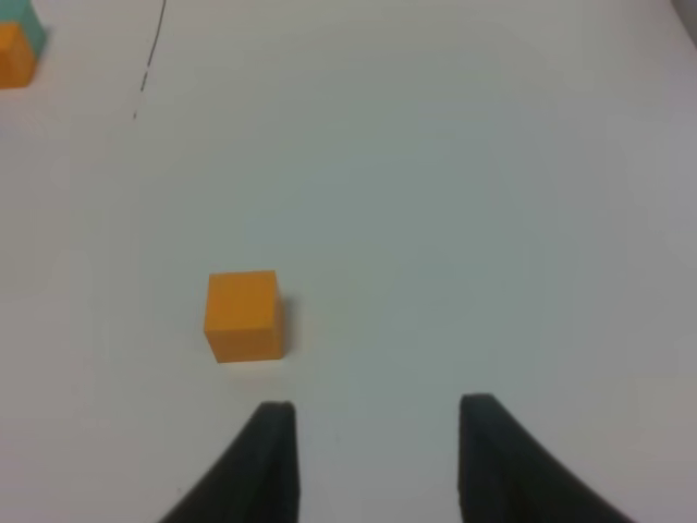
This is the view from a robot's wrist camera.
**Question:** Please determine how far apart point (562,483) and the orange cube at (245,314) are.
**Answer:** 30.1 cm

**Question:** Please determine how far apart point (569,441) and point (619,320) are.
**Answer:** 9.0 cm

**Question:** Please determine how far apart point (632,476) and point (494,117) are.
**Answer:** 29.7 cm

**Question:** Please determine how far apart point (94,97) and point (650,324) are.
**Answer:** 47.3 cm

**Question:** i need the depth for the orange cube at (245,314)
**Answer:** 37.5 cm

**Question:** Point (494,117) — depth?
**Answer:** 53.2 cm

